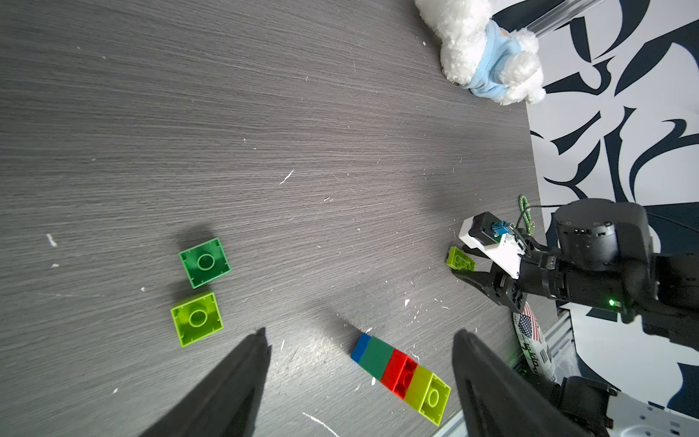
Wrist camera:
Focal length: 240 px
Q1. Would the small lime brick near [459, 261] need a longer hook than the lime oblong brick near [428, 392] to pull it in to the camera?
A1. yes

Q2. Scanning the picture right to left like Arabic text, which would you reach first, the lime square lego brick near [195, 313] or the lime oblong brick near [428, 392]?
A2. the lime oblong brick

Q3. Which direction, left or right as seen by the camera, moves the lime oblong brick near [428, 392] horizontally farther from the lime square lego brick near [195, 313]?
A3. right

